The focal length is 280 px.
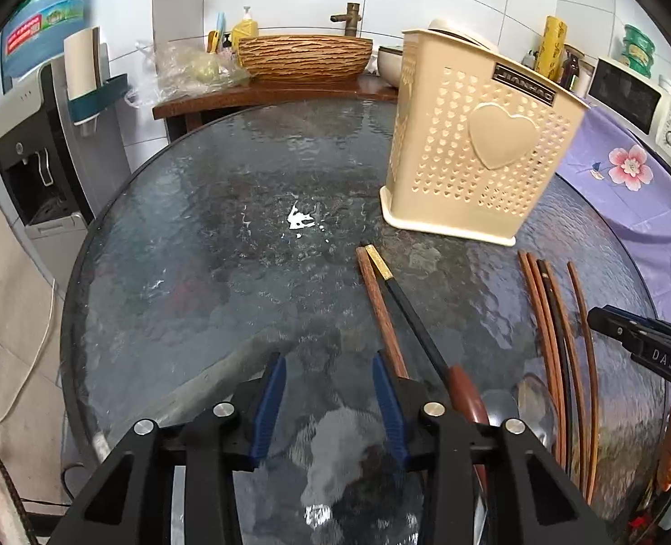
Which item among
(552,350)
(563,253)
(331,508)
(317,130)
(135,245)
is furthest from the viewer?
(317,130)

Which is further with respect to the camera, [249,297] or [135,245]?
[135,245]

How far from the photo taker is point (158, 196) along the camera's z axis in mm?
240

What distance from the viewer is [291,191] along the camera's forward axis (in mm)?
252

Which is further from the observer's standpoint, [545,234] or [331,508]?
[545,234]

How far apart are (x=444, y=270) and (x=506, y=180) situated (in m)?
0.09

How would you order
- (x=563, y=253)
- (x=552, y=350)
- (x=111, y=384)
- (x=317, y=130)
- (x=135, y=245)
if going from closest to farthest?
(x=111, y=384), (x=552, y=350), (x=135, y=245), (x=563, y=253), (x=317, y=130)

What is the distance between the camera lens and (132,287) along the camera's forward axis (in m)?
0.17

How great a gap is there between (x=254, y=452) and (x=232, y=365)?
84 millimetres

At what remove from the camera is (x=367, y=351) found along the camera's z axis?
15.3 centimetres

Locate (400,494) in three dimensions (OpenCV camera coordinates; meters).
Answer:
(0.033, 0.107, 0.101)

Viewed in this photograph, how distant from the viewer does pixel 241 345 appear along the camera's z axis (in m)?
0.15

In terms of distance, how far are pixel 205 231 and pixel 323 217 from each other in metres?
0.10

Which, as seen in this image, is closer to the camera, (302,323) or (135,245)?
(302,323)

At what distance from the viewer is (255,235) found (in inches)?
8.17

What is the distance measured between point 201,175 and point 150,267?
13.5 centimetres

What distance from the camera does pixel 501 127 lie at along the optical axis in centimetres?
14.5

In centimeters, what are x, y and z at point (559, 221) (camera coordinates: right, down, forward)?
(31.0, -7.5, 28.8)

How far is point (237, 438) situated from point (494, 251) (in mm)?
242

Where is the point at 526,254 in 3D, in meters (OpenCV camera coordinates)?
(0.182, -0.019, 0.219)

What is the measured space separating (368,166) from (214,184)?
0.17 m

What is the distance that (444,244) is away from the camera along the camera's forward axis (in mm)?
220

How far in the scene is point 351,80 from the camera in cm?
65.7
